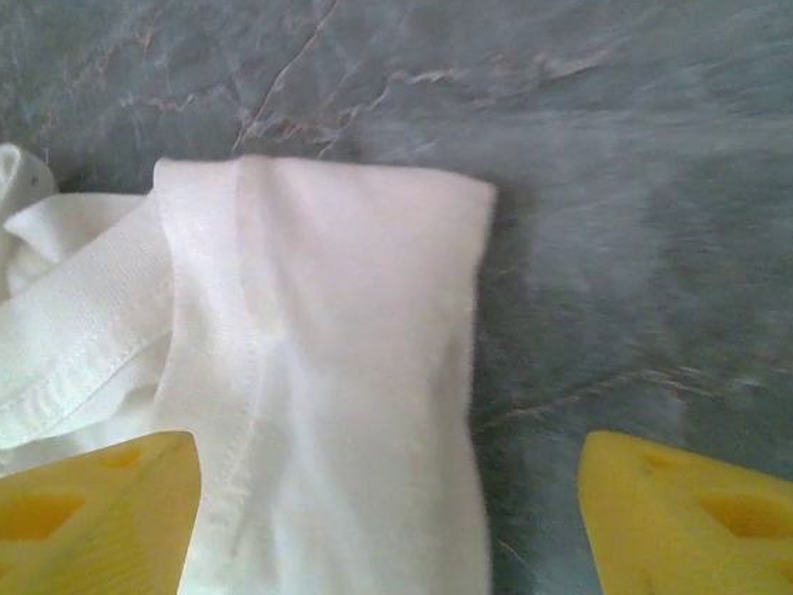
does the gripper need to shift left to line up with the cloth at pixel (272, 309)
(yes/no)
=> yes
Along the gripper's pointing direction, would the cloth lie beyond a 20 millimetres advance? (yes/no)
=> yes
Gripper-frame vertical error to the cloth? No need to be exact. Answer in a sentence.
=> In the tool frame, the up-or-down offset from the tool line to the cloth is 8 millimetres up.
